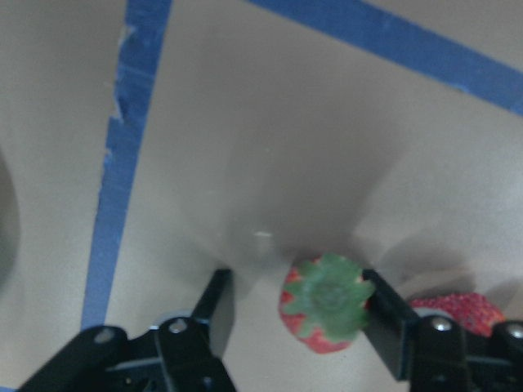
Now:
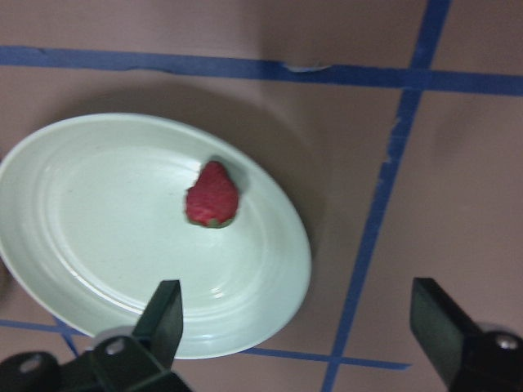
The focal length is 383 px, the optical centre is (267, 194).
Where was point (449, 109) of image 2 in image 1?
[234, 35]
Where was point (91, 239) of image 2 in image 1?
out of view
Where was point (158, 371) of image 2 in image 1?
on the gripper
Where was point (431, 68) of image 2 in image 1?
out of view
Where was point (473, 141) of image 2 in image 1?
[277, 118]
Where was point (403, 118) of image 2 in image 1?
[142, 28]
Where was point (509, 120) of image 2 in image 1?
[343, 93]
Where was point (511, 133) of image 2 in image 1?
[342, 119]
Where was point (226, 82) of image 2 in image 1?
out of view
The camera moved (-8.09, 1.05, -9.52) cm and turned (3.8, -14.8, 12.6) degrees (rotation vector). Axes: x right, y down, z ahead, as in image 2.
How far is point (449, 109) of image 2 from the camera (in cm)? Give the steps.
Match in image 1: (234, 35)
Lens distortion: small
With the camera's turn undone = (234, 35) rotated by (-3.8, 14.8, -12.6) degrees = (302, 64)
Disparity in x = 302 - 449 = -147 px
Pixels from centre = 302 - 267 = 35 px
Depth = (focal length * move right - pixels from centre * move ahead) / disparity = (383 * (-8.09) - 35 * (-9.52)) / (-147) = (-3098.47 - (-333.2)) / (-147) = -2765.27 / (-147) = 18.8 cm
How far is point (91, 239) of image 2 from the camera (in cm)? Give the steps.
Match in image 1: out of view, so can't triangulate
Depth ~ 25.1 cm
